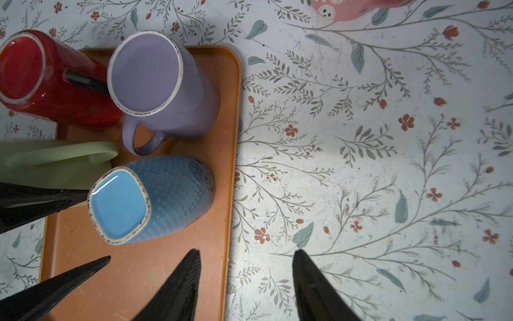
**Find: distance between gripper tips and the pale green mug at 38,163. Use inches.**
8.7in

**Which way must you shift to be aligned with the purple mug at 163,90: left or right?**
left

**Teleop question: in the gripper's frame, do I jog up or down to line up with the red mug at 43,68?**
up

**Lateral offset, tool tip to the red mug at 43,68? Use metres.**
left 0.196m

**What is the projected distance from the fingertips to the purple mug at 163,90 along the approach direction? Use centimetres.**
10.1cm

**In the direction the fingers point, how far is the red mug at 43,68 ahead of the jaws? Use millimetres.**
133mm

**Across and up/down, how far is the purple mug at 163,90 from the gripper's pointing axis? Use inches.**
left 2.8in, up 2.6in

